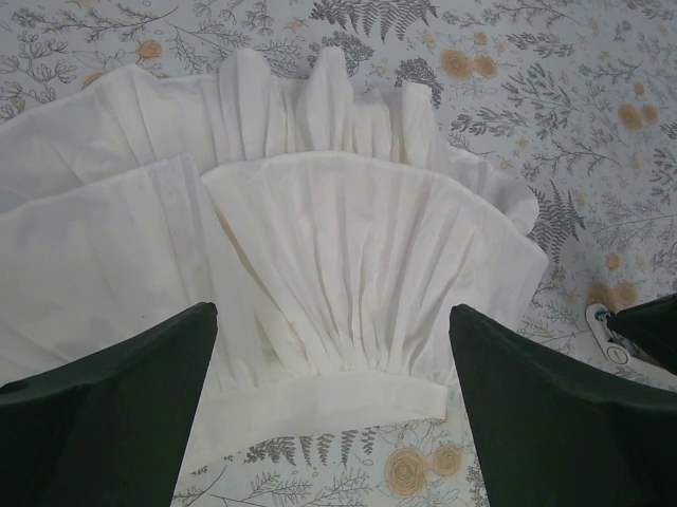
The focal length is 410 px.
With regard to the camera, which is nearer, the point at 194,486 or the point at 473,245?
the point at 194,486

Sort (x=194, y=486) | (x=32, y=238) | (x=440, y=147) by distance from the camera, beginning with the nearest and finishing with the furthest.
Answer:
(x=32, y=238) → (x=194, y=486) → (x=440, y=147)

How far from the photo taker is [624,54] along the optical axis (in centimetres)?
56.0

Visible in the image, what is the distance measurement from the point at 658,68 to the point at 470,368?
68.1 cm

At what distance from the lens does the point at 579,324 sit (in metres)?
0.440

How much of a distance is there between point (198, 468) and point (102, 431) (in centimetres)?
26.0

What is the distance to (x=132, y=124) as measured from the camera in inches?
12.98

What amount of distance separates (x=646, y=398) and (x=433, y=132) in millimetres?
359

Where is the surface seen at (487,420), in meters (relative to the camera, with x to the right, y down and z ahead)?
(0.040, 0.045, 0.113)

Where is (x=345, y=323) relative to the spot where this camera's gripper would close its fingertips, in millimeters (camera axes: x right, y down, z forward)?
(7, 32, 175)

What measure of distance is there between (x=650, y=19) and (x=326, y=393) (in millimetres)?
705

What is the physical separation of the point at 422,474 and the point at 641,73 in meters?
0.601

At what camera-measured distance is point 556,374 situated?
0.271ft

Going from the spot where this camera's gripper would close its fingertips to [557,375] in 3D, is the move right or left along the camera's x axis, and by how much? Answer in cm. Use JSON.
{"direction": "right", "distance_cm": 4.8}

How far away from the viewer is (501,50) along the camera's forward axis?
0.491m

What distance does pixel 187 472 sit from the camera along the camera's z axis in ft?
0.979

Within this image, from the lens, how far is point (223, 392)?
0.930 ft

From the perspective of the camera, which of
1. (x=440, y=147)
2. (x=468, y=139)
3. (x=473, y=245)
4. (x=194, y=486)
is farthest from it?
(x=468, y=139)

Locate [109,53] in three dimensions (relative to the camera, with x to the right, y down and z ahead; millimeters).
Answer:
(-199, -178, 350)

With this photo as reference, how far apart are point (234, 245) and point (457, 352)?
20.9 cm

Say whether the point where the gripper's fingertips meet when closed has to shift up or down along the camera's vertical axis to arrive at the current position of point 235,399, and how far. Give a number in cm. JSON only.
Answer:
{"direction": "down", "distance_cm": 8.1}

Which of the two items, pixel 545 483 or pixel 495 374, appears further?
pixel 495 374

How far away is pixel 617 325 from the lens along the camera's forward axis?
1.370ft

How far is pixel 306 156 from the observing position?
13.47 inches

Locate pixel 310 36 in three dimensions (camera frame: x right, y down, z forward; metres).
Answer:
(-0.031, -0.226, 0.414)

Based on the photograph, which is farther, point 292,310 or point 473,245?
point 473,245

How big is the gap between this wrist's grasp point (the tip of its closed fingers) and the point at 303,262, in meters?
0.178
